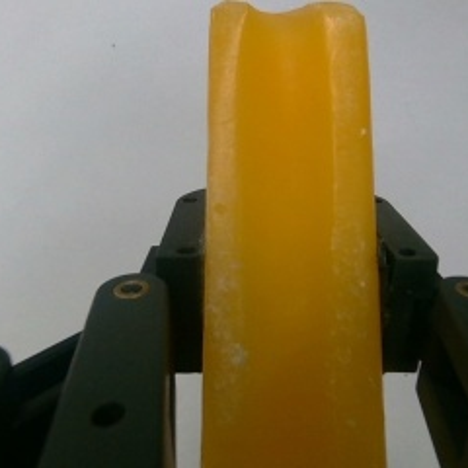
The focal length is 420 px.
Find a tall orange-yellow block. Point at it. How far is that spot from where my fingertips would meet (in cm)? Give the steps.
Where the fingertips would meet: at (270, 215), depth ≈ 10.8 cm
Tall orange-yellow block: at (293, 406), depth ≈ 7.4 cm
Forward = object depth − fingertip depth = 7.4 − 10.8 = -3.4 cm
Right of the fingertips ≈ 0.3 cm
Down from the fingertips ≈ 3.5 cm
Straight-line distance = √(forward² + right² + down²) = √((-3.4)² + 0.3² + 3.5²) = 4.9 cm
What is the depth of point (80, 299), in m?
0.211
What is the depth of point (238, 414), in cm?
7.4
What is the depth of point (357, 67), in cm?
8.9
